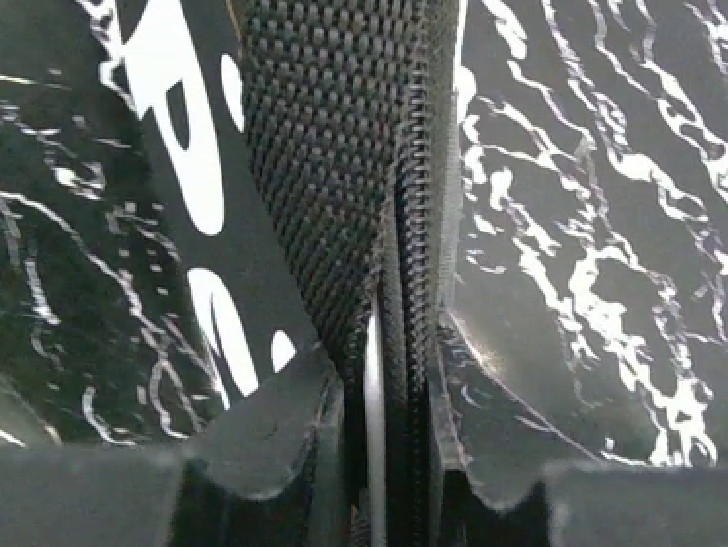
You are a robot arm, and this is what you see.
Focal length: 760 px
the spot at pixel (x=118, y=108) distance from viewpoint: 325 millimetres
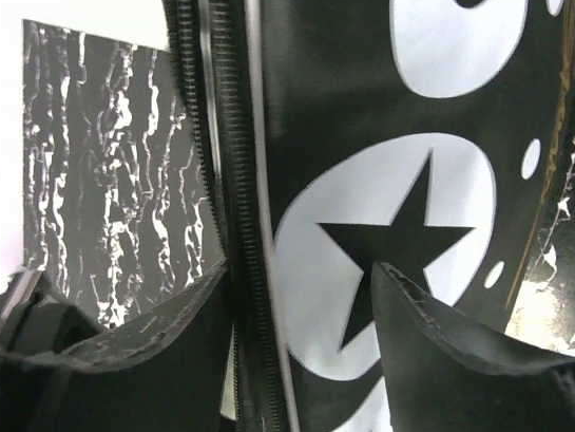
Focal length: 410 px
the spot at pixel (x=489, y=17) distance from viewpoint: 129 millimetres
